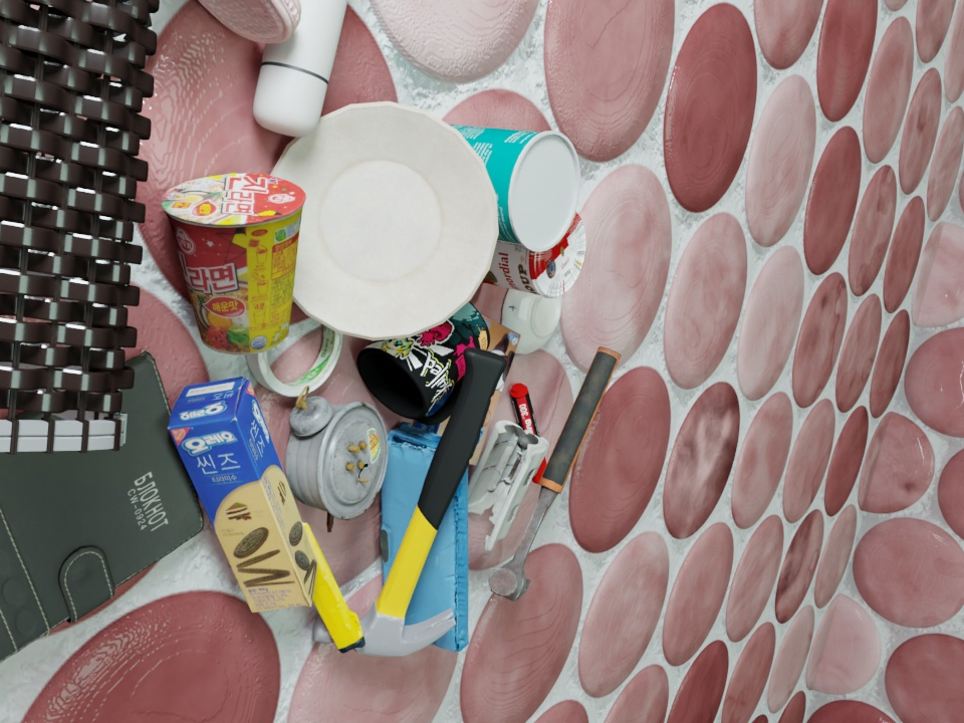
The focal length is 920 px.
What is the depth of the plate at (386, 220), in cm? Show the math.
Edge pixels: (384, 101), (384, 340)
Real size across the line of sight ≈ 19.4 cm
Apparent size = 340 - 101 = 239 px
Distance from the camera = focal length × real size / apparent size = 920 × 19.4 / 239 = 74.7 cm
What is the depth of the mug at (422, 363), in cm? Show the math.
Edge pixels: (363, 381), (489, 329)
Real size across the line of sight ≈ 12.8 cm
Apparent size = √((489 - 363)² + (381 - 329)²) = 136 px
Distance from the camera = focal length × real size / apparent size = 920 × 12.8 / 136 = 86.6 cm
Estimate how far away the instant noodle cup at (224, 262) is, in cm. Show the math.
Edge pixels: (233, 173), (233, 353)
Real size across the line of sight ≈ 13.1 cm
Apparent size = 353 - 173 = 180 px
Distance from the camera = focal length × real size / apparent size = 920 × 13.1 / 180 = 67.0 cm
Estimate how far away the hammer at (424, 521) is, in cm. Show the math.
Edge pixels: (506, 357), (392, 656)
Real size across the line of sight ≈ 29.5 cm
Apparent size = √((506 - 392)² + (656 - 357)²) = 320 px
Distance from the camera = focal length × real size / apparent size = 920 × 29.5 / 320 = 84.8 cm
